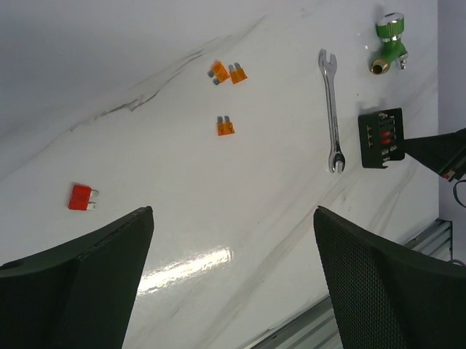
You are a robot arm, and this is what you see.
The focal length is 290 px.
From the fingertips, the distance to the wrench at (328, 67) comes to 32.7 cm.
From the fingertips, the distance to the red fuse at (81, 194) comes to 13.0 cm.
